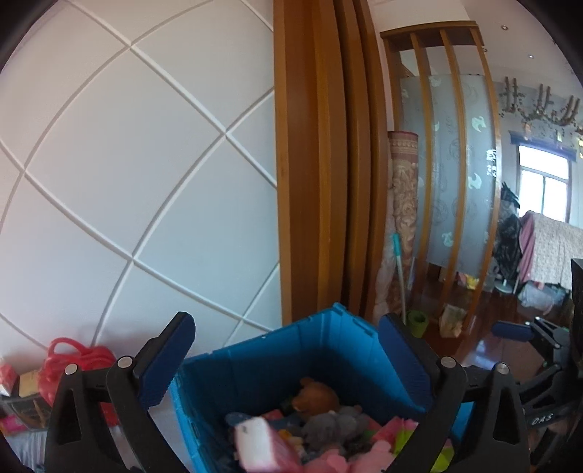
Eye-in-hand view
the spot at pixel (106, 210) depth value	41.6 cm.
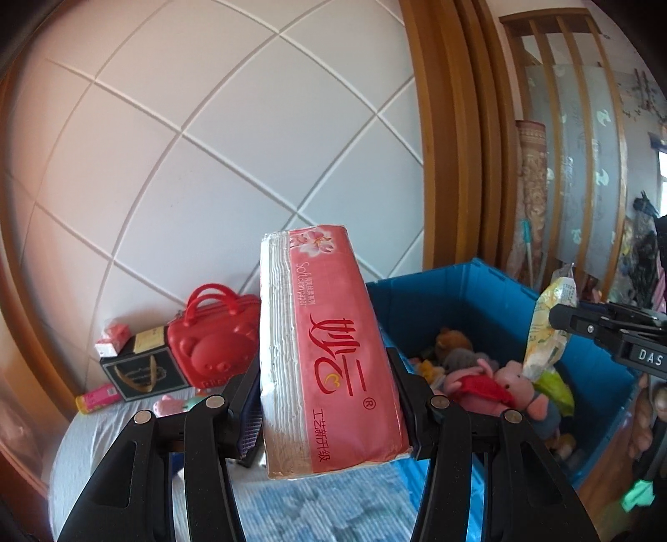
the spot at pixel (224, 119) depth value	56.1 cm.
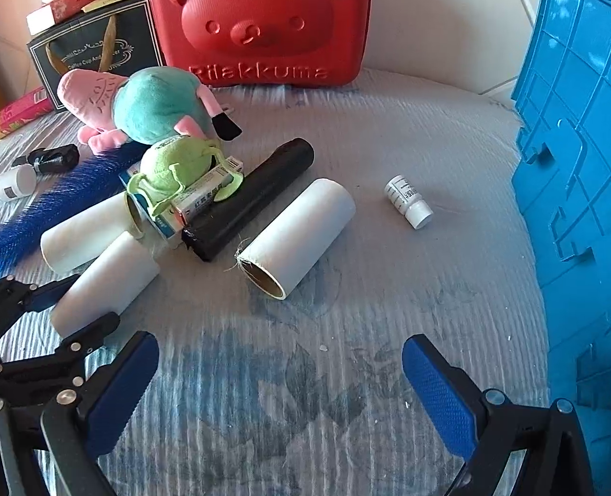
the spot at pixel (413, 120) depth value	38.1 cm.
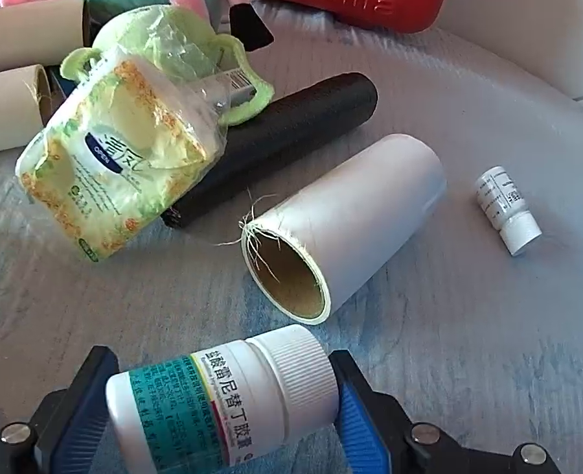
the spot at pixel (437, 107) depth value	30.6 cm.
